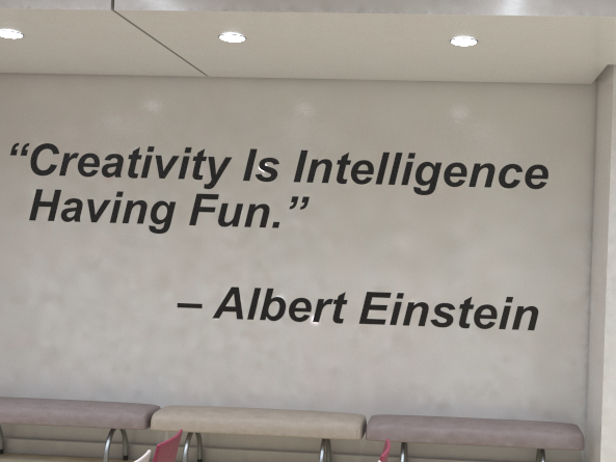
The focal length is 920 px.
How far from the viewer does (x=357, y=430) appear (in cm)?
770

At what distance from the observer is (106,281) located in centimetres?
867

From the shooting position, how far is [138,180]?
340 inches

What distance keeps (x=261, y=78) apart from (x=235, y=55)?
101cm

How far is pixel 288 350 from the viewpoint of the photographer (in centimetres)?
838

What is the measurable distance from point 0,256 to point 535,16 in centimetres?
551

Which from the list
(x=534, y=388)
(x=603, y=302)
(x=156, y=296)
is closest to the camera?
(x=603, y=302)

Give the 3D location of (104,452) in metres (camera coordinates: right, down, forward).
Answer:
(-1.74, 1.90, 8.03)

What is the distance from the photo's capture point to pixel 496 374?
26.5 ft

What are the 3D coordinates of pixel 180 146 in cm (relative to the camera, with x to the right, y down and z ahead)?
(-116, -77, 858)

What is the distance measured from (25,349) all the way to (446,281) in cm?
394

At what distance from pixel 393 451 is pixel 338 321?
4.17 feet

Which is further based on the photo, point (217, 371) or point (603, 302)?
point (217, 371)

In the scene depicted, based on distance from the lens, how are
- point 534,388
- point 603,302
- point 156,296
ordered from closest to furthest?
point 603,302, point 534,388, point 156,296

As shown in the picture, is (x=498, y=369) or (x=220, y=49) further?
(x=498, y=369)

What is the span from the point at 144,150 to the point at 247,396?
2.44m

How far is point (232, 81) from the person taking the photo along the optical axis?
335 inches

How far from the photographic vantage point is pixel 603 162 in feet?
24.7

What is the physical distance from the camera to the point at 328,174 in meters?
8.36

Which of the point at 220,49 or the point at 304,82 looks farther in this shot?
the point at 304,82

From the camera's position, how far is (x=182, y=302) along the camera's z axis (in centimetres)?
855

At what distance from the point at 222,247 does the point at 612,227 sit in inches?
136

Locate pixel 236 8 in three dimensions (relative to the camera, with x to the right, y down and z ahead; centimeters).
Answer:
(-46, -144, 606)
